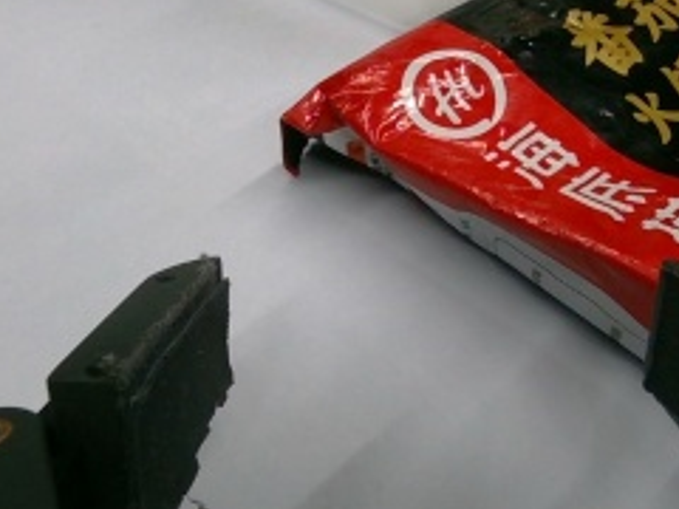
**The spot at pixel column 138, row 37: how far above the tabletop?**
Measured up from the tabletop, the spot at pixel column 138, row 37 is at 0.0 centimetres.

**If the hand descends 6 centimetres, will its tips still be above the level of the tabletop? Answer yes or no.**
no

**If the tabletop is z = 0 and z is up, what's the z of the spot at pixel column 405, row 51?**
Measured up from the tabletop, the spot at pixel column 405, row 51 is at 3.6 centimetres.

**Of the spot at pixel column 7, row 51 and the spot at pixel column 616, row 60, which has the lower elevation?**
The one that's lower is the spot at pixel column 7, row 51.

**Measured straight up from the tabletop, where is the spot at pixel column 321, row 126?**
Measured up from the tabletop, the spot at pixel column 321, row 126 is at 2.5 centimetres.

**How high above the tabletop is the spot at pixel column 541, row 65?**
The spot at pixel column 541, row 65 is 3.2 centimetres above the tabletop.

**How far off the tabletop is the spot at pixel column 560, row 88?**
Measured up from the tabletop, the spot at pixel column 560, row 88 is at 2.9 centimetres.

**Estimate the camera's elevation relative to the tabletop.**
The camera is 12.5 centimetres above the tabletop.

